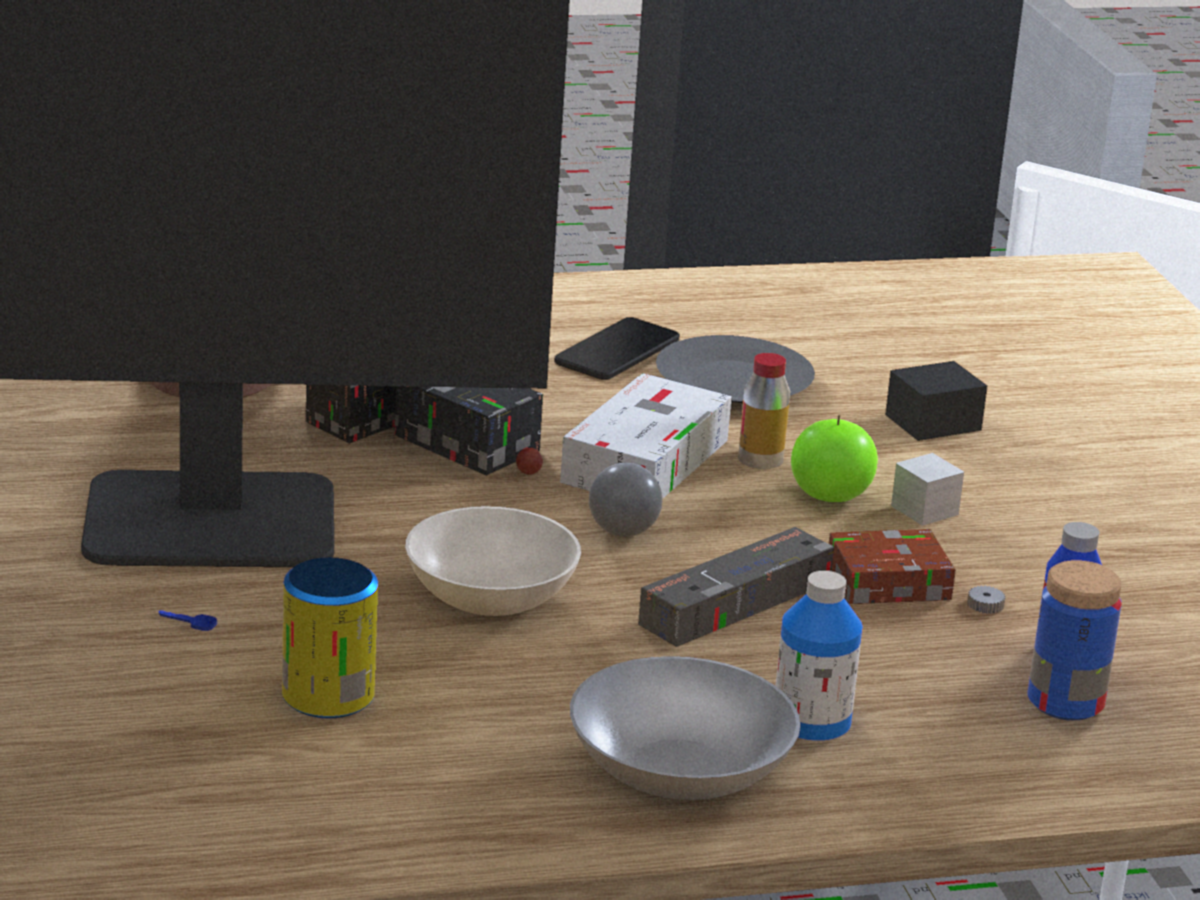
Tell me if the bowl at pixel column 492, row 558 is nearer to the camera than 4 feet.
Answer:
no
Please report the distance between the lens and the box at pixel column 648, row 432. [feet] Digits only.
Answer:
8.7
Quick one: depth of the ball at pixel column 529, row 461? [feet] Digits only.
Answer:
8.7
